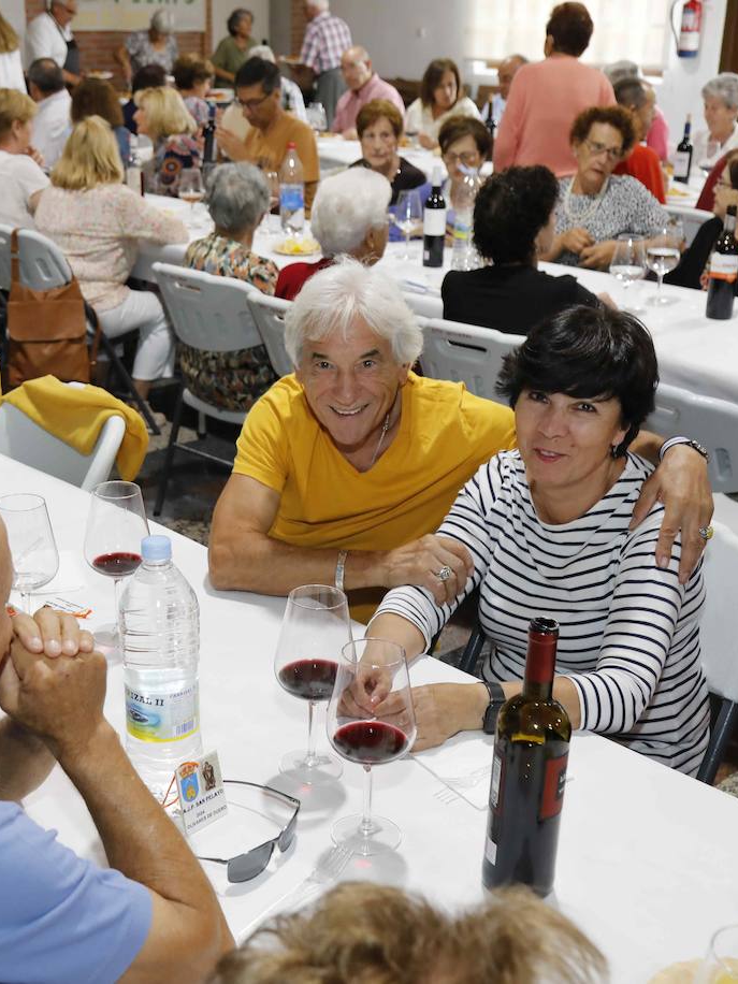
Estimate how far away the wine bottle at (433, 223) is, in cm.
451.2
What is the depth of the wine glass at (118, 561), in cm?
186.4
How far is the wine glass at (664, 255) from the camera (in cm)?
407.8
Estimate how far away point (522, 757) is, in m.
1.243
